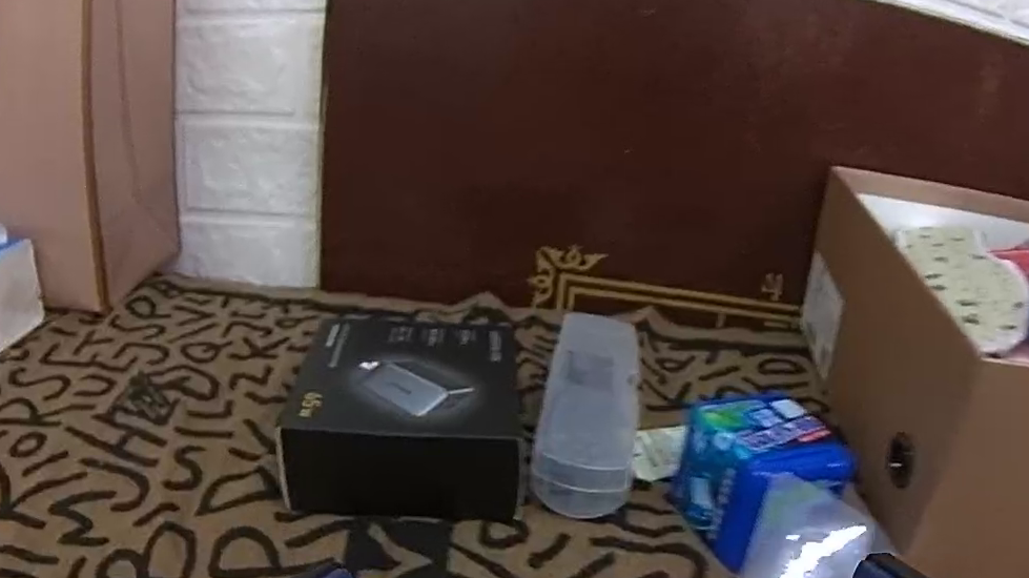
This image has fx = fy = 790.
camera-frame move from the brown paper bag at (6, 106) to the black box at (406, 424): 298 millimeters to the right, 190 millimeters down and 57 millimeters back
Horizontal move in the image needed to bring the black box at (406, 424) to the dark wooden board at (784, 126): right.
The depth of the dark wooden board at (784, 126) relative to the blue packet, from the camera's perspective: farther.
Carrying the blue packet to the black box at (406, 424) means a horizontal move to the left in the frame.
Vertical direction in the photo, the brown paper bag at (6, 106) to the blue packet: down.
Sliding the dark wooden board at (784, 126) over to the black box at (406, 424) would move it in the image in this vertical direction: down.
